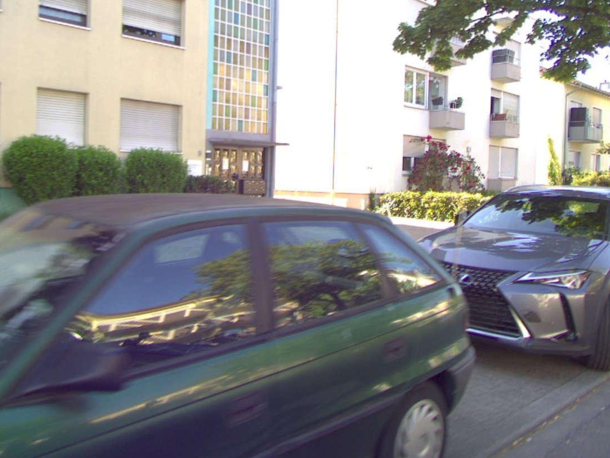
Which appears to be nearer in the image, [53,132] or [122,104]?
[53,132]

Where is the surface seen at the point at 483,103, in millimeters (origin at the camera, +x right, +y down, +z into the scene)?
(8674, -5985, 28352)

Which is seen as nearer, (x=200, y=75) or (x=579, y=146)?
(x=200, y=75)

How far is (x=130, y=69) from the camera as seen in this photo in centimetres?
1319

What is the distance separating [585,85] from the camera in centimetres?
3870

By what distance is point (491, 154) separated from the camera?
1155 inches

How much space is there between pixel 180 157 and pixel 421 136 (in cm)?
1404

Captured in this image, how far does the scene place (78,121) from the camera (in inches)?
493

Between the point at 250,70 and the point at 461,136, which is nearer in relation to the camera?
the point at 250,70

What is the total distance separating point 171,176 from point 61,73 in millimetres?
3396

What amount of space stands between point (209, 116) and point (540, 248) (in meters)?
11.6

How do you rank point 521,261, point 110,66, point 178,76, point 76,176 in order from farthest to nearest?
point 178,76 > point 110,66 > point 76,176 > point 521,261

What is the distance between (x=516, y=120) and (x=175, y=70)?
20.7m

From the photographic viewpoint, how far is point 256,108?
16.5 metres

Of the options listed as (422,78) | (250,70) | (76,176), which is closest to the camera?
(76,176)

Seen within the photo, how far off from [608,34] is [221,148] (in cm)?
953

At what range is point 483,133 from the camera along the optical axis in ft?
93.8

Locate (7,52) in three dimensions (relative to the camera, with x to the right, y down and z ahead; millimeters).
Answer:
(-6361, -3604, 10976)

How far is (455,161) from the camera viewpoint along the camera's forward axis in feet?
78.6

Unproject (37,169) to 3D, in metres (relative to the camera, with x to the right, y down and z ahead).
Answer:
(-5.42, -1.15, 10.63)

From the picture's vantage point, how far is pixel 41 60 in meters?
11.5

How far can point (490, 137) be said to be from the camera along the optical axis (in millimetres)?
29213

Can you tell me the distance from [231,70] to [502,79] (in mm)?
18807
